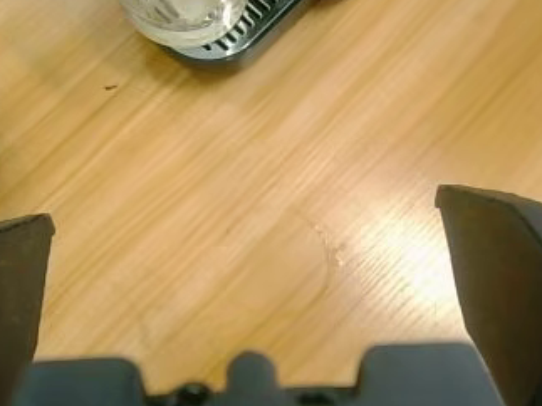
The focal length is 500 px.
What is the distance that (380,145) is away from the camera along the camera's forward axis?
27.8 centimetres

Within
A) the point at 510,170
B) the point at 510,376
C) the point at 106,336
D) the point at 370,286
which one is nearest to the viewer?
the point at 510,376

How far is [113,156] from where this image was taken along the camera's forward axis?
0.261m

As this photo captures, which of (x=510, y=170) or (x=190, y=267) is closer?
(x=190, y=267)

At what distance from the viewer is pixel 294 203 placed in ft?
0.867

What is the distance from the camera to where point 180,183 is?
0.261m

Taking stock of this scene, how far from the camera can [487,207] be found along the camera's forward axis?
103 mm

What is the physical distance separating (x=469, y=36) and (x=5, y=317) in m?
0.290

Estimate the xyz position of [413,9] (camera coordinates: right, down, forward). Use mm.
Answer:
(81, -110, 303)

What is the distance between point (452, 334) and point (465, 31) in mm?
172

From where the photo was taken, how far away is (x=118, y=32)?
28.0 centimetres

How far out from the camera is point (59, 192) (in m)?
0.253

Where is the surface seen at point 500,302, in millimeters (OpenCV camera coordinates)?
(43, 19, 96)

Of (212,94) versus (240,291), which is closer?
(240,291)

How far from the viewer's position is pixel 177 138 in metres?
0.267

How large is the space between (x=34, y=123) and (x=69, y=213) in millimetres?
53

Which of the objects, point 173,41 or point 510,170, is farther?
point 510,170

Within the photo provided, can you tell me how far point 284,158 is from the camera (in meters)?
0.271

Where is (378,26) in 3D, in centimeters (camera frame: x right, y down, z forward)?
(6.0, -9.9, 29.7)

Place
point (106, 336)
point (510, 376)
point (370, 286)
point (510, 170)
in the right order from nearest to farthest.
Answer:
point (510, 376) < point (106, 336) < point (370, 286) < point (510, 170)

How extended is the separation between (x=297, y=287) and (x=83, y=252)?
111 millimetres

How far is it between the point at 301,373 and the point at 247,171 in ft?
0.352

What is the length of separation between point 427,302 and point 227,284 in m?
0.103
